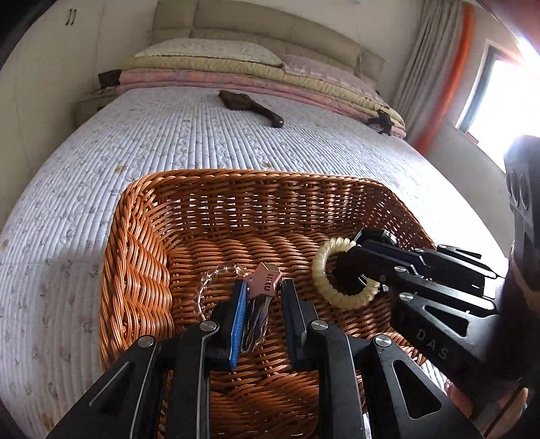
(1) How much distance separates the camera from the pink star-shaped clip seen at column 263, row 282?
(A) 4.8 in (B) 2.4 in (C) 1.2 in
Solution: A
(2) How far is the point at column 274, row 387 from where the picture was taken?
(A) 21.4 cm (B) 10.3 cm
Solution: B
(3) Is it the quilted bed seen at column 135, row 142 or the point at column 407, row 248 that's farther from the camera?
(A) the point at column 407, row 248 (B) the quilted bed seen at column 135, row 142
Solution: B
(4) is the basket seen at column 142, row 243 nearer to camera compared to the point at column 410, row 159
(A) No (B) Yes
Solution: B
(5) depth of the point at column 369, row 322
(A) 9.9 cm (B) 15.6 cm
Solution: B
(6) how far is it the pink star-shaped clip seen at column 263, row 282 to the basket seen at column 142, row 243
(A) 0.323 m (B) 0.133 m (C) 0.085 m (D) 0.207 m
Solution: C
